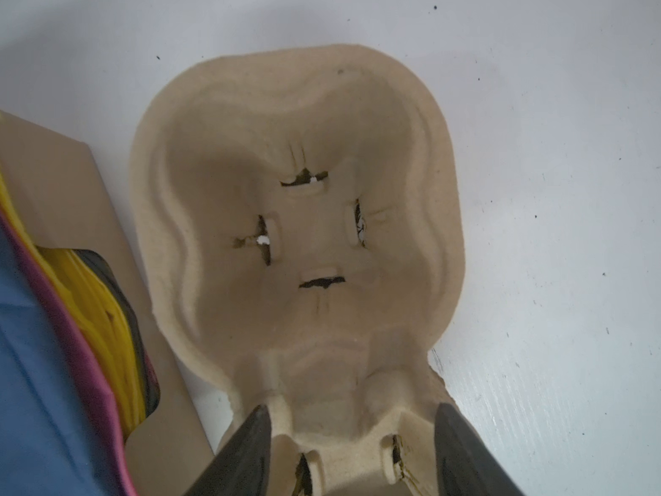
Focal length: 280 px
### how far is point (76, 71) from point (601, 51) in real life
31.8 centimetres.

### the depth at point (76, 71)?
17.3 centimetres.

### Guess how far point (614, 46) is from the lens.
17.8 centimetres.

